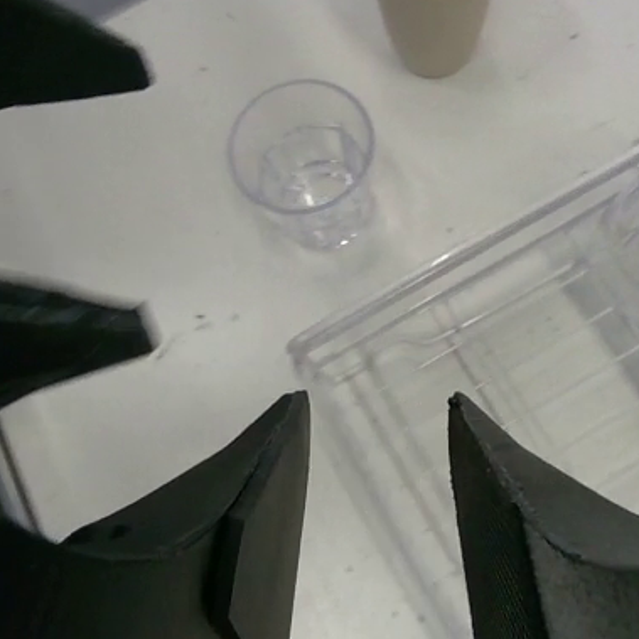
To get the beige cup onto the dish rack at (508, 322), is the required image direction down or up?
[A] down
[B] up
A
Alignment check: must the dish rack at (508, 322) move left or right in the picture to be in line with the fixed gripper?
[A] right
[B] left
B
which direction should the gripper slide sideways so it gets farther from the beige cup?
[A] right
[B] left
B
do the fingertips overshoot the beige cup when the gripper goes 200 millimeters forward?
[A] Yes
[B] No
B
